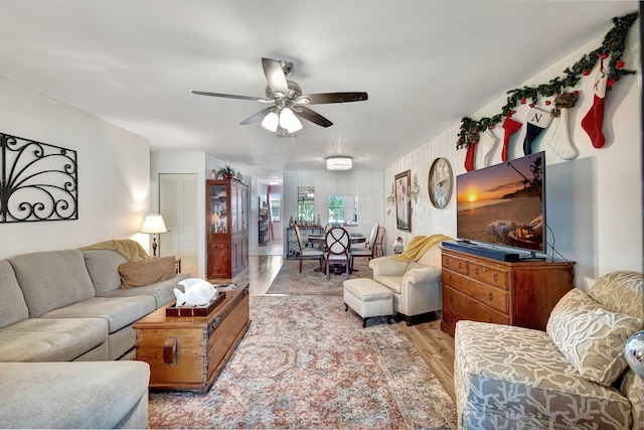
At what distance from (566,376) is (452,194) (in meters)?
2.60

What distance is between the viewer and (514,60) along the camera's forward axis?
201 cm

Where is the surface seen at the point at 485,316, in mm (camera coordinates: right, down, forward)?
(1368, 850, 2227)

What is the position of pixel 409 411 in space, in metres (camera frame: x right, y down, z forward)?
(0.56, 1.26, 1.71)

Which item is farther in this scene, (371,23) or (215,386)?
(215,386)

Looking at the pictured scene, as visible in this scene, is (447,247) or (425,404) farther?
(447,247)

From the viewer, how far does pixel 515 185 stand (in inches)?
82.6

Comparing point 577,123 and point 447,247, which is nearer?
point 577,123

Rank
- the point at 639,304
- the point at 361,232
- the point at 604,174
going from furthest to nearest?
the point at 361,232 > the point at 604,174 > the point at 639,304

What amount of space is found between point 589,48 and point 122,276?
4664 millimetres

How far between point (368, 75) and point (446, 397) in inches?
98.4

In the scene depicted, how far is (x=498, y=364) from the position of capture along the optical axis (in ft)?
4.50

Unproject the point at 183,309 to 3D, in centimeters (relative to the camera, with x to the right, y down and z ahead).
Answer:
(-106, 72, 203)

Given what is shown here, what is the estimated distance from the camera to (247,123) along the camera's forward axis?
98.8 inches

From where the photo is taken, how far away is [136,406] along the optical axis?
1372mm

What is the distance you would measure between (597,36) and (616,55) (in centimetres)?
24

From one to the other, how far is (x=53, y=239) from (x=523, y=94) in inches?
186

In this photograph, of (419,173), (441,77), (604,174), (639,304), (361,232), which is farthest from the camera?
(361,232)

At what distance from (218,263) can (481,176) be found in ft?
15.2

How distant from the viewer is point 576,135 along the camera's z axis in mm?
1928

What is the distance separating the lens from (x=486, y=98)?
2670mm

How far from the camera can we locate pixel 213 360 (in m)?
2.02

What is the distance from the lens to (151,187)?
499 centimetres
